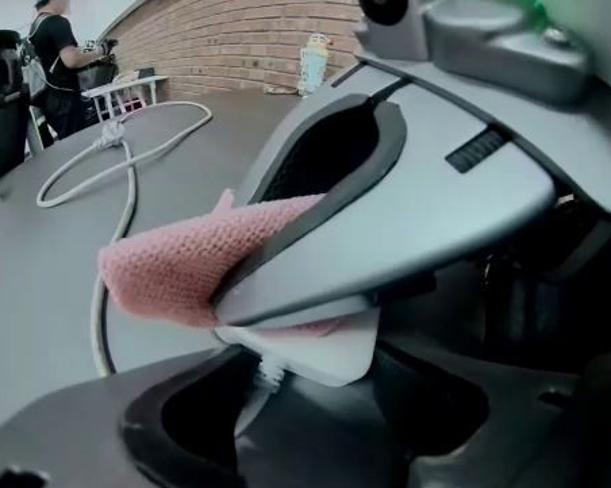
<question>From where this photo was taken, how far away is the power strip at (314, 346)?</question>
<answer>Depth: 9 cm.</answer>
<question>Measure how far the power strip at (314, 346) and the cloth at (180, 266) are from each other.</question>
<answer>Somewhere around 7 cm.</answer>
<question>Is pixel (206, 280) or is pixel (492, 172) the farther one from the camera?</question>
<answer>Pixel (206, 280), I'd say.</answer>
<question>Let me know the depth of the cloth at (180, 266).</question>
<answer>I'd say 6 cm.</answer>
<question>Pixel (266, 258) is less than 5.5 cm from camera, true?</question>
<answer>no</answer>
